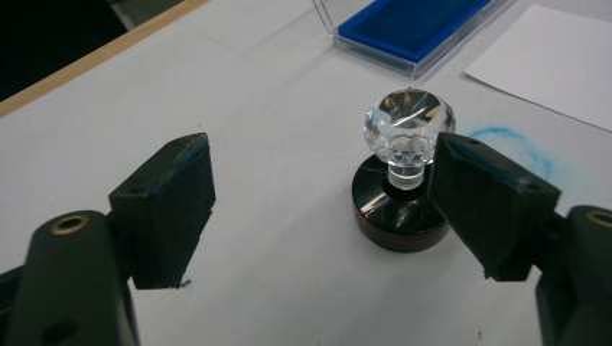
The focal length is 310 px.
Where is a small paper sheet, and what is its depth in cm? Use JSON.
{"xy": [544, 64], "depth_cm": 21.5}
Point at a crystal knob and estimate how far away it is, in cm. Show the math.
Location: (406, 118)
Endpoints: (385, 161), (429, 93)
Size in pixels = √((429 − 385)² + (161 − 93)²) = 81 px
Physical size ≈ 3.1 cm
Distance from the camera = focal length × physical size / size in pixels = 310 × 3.1 / 81 = 11.9 cm
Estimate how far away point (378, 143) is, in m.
0.127
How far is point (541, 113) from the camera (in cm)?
19.2
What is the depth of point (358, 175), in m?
0.168
